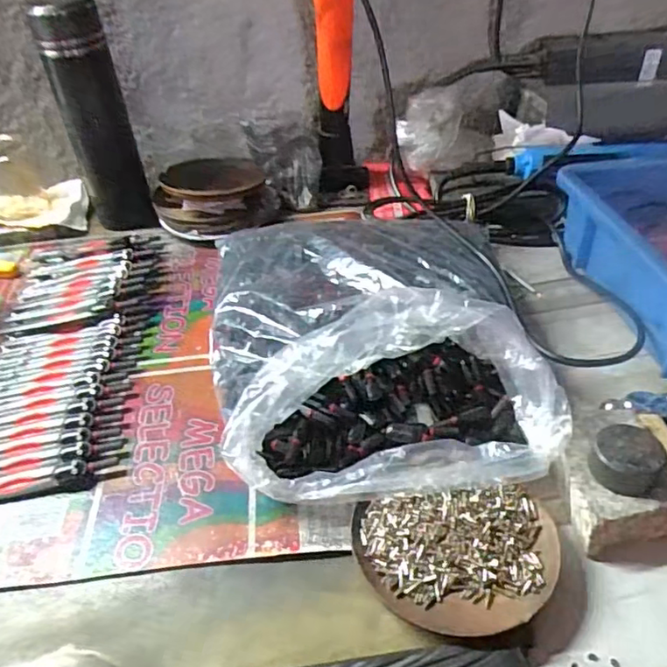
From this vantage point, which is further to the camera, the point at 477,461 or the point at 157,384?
the point at 157,384

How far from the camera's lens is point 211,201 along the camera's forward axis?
651 mm

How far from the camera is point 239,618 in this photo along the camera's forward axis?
32.3 centimetres

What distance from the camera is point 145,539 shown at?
364 mm

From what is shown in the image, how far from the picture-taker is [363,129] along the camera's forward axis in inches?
28.23

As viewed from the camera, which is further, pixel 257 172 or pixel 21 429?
pixel 257 172

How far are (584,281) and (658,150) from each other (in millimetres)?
188

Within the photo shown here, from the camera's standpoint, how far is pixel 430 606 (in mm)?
317

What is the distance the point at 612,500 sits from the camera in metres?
0.340

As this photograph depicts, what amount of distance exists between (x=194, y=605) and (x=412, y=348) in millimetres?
214

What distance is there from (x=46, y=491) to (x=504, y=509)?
29.6cm

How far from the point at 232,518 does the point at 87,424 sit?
13.7cm

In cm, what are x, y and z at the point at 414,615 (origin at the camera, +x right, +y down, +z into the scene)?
(4.3, 15.1, 31.5)

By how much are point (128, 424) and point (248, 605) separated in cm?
17.4

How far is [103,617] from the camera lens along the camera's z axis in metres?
0.327

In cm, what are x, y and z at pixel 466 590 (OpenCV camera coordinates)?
(7.3, 14.0, 32.1)

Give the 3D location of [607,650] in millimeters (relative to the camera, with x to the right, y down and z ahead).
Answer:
(141, 164, 305)

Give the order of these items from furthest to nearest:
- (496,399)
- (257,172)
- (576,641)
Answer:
(257,172), (496,399), (576,641)

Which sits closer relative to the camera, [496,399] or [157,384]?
[496,399]

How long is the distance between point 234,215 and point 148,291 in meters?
0.150

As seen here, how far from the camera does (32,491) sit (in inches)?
15.29

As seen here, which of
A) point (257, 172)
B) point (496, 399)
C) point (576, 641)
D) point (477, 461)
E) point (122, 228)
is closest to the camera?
point (576, 641)

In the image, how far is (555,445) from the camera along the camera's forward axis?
367mm
